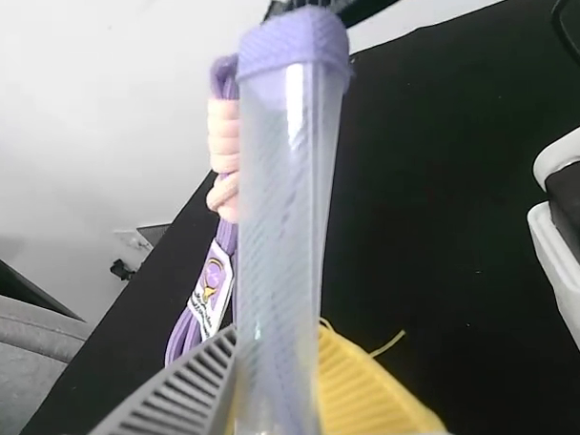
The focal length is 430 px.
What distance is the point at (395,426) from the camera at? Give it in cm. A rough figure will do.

The depth is 10 cm.

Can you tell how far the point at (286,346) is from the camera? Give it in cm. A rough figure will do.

Looks like 12 cm.

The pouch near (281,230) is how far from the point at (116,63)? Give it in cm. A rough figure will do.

My estimate is 121 cm.

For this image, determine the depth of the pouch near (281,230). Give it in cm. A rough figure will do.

Approximately 12 cm.

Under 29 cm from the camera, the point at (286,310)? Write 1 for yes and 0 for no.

1

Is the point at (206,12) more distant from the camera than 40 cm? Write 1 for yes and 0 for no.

1

